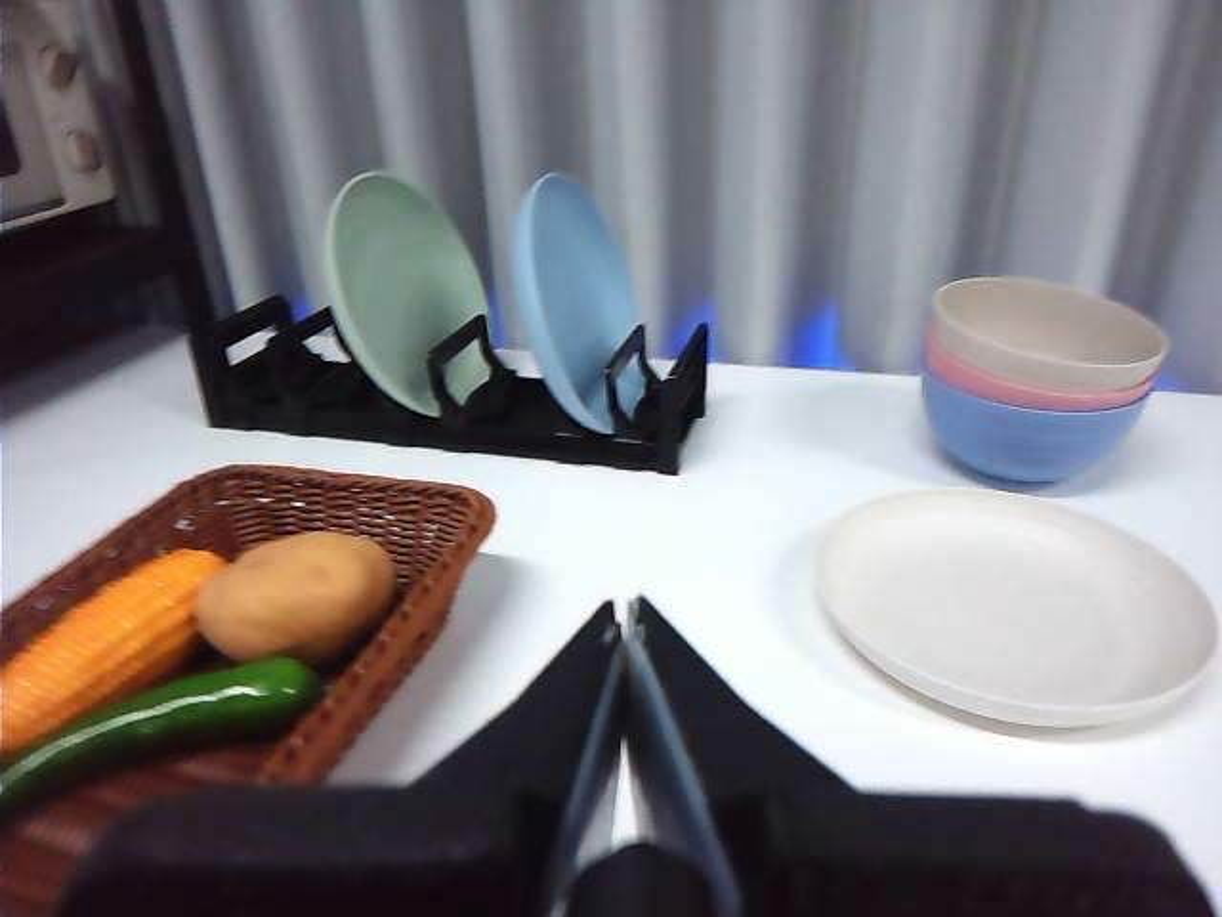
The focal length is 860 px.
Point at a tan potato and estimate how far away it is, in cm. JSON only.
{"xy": [294, 597], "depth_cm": 39.6}
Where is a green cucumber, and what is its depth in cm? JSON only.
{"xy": [165, 723], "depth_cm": 36.5}
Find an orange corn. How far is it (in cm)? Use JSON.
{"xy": [107, 640], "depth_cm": 38.5}
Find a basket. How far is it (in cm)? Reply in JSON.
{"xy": [363, 511], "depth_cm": 49.4}
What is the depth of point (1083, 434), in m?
0.54
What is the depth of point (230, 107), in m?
0.81
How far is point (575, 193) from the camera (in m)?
0.66
